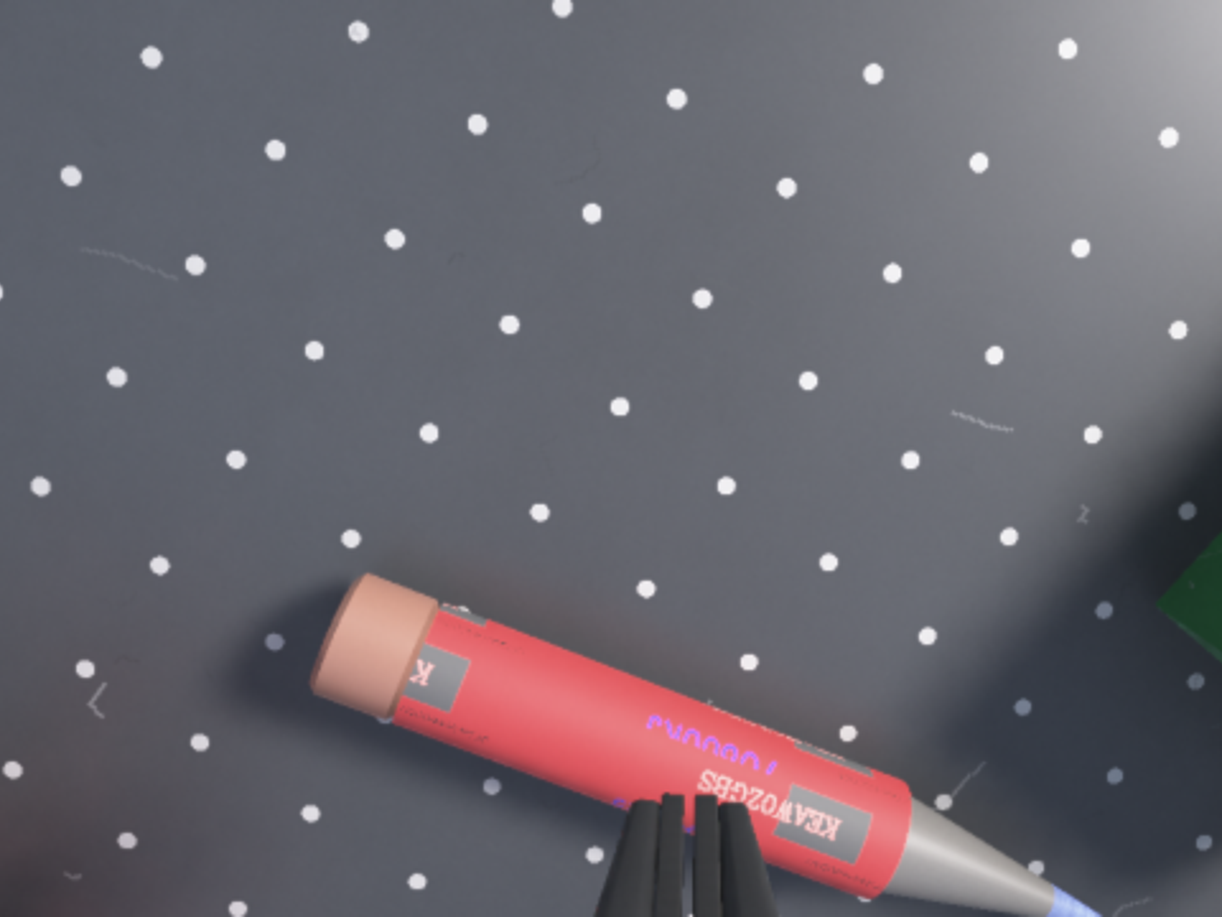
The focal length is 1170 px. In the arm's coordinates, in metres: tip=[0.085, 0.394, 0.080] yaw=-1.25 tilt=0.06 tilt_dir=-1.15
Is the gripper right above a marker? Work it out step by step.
Marker: at (655, 750)
Spot straight below the gripper: (665, 612)
Offset right in the picture ~ -0.003 m
Offset up in the picture ~ -0.014 m
Picture right, in the arm's axes = (cos(yaw), sin(yaw)) = (cos(-1.25), sin(-1.25)) = (0.315, -0.949)
Picture up, in the arm's axes = (-sin(yaw), cos(yaw)) = (0.949, 0.315)
Move = offset right * picture right + offset up * picture up = -0.003 * (0.315, -0.949) + (-0.014) * (0.949, 0.315) = (-0.014, -0.002) m
New position = tip + move = (0.085, 0.394) + (-0.014, -0.002) = (0.071, 0.392) m
Length of the move = sqrt((-0.014)**2 + (-0.002)**2) = 0.014 m
Lined up (within 0.02 m)? 0.014 < 0.02, so yes
